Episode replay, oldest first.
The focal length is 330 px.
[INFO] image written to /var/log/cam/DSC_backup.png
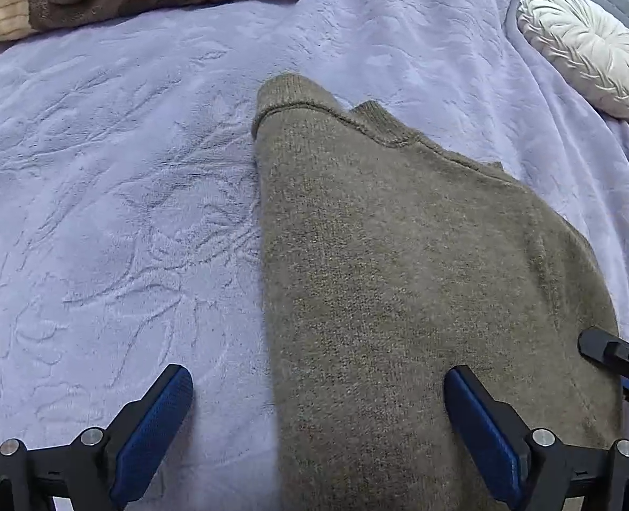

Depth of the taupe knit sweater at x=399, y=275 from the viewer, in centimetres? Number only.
11.8

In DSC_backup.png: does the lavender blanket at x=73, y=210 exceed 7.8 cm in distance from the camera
Yes.

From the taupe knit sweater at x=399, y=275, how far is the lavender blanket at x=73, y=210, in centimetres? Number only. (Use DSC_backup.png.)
15.5

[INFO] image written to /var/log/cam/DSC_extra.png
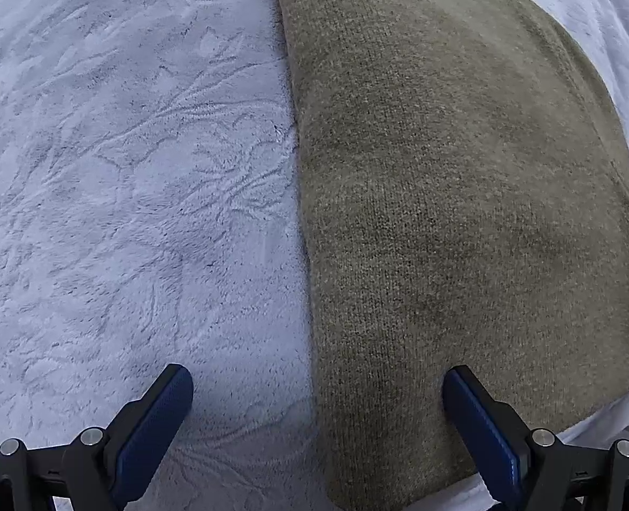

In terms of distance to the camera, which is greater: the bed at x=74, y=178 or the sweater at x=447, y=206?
bed

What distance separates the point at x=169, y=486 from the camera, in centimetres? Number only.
10.0

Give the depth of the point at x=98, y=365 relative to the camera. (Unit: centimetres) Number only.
10.5

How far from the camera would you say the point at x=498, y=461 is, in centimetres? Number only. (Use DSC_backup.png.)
6.3

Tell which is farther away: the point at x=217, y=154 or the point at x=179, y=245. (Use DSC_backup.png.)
point at x=217, y=154

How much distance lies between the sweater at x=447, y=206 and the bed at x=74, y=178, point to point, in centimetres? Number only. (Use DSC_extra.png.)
14.9

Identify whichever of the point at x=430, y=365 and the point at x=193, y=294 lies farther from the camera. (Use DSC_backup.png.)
point at x=193, y=294

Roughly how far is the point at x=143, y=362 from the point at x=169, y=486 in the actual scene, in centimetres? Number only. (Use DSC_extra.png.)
5.4

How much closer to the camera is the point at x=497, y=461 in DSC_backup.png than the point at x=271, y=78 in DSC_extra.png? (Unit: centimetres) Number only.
7.1

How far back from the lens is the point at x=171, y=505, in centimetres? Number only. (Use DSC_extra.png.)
9.9

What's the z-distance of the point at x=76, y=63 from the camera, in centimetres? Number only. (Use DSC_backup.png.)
18.7

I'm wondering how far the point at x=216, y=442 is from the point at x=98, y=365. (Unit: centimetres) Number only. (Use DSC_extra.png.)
5.6

